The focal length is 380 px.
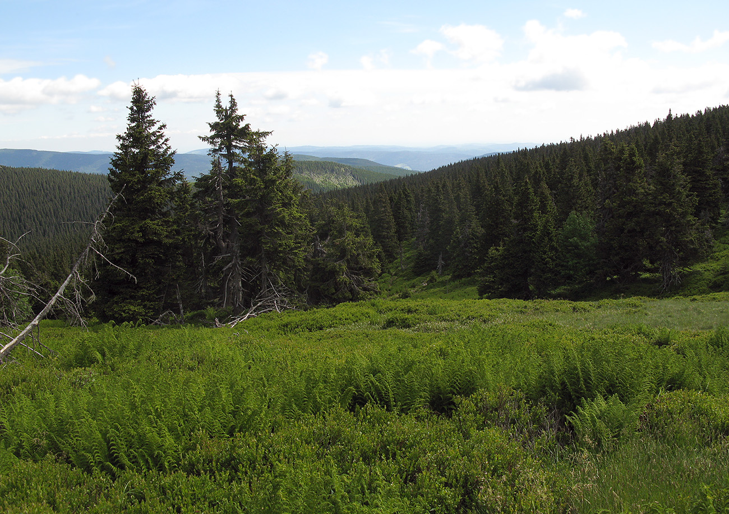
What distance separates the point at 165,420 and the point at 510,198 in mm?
54535

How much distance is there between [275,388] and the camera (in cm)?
604

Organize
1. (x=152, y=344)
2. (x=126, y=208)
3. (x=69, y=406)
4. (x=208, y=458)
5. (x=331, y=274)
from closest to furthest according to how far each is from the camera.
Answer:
(x=208, y=458), (x=69, y=406), (x=152, y=344), (x=126, y=208), (x=331, y=274)

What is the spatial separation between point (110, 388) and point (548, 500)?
6.78m

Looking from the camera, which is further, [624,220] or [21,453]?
[624,220]

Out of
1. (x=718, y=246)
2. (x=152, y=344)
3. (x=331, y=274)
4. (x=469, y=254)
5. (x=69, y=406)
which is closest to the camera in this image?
(x=69, y=406)

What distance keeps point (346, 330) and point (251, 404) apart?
10.0 m

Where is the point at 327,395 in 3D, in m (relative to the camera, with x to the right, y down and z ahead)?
(-0.58, 2.19, 5.92)

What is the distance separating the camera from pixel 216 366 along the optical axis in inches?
335

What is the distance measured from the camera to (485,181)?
261 feet

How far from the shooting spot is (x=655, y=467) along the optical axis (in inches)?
153

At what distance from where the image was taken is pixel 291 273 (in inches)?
1116

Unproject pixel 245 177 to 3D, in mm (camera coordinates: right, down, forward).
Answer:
(-7715, -5180, 24406)

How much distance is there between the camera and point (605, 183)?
4556 cm

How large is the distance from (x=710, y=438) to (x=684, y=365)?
7.75 ft

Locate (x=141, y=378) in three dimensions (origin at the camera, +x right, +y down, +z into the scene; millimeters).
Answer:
(-4267, 2313, 7164)

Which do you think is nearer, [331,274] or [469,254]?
[331,274]

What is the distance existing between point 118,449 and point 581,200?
56.0 meters

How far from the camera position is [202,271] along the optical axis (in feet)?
86.7

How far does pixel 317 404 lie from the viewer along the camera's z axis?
582 centimetres

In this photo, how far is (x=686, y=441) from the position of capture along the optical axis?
176 inches

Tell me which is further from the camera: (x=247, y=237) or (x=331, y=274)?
(x=331, y=274)

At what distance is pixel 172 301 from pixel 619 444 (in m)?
25.1
